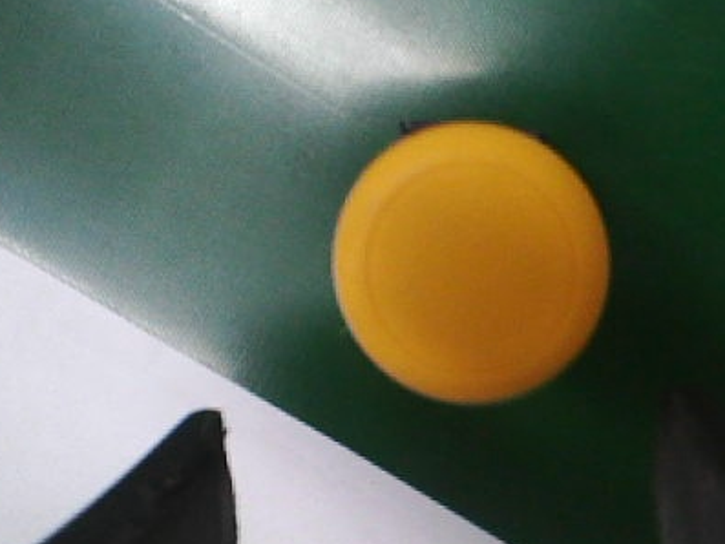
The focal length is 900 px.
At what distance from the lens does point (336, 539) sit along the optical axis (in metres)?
0.284

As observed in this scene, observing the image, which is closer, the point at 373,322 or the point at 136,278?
the point at 373,322

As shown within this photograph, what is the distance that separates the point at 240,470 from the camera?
283 mm

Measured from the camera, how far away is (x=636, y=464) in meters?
0.200

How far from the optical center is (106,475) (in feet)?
0.942

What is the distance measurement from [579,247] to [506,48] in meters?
0.069

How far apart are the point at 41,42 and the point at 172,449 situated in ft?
0.405

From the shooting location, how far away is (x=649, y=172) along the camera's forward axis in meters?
0.188

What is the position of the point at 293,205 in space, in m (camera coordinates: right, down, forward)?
(-0.015, -0.015, 0.197)

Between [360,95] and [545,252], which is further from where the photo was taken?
[360,95]

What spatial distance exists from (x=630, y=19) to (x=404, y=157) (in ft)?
0.257

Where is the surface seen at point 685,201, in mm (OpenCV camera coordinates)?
(70, -15, 189)

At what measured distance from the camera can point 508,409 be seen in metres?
0.200

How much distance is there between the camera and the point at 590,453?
20.0cm

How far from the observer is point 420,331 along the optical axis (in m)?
0.136

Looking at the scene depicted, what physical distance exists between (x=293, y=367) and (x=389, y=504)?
3.74 inches

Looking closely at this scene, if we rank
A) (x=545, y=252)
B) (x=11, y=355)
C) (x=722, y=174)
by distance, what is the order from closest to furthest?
(x=545, y=252), (x=722, y=174), (x=11, y=355)

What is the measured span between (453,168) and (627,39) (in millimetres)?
75

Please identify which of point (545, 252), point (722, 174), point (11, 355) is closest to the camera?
point (545, 252)

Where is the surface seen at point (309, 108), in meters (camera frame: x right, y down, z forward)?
(-0.011, -0.035, 0.193)

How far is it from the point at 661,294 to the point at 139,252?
0.376ft

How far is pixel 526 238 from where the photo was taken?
13.3cm
